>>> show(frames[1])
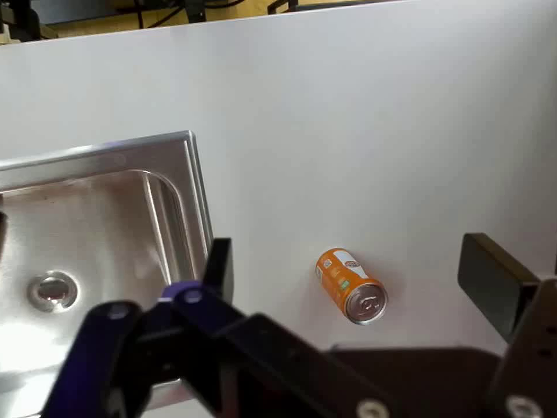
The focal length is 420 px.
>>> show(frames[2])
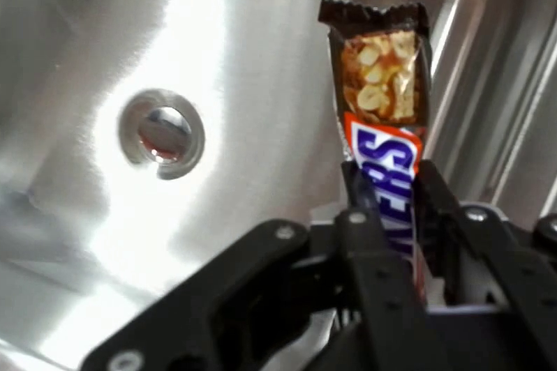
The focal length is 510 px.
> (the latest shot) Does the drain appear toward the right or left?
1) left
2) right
1)
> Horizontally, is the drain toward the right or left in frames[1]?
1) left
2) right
1)
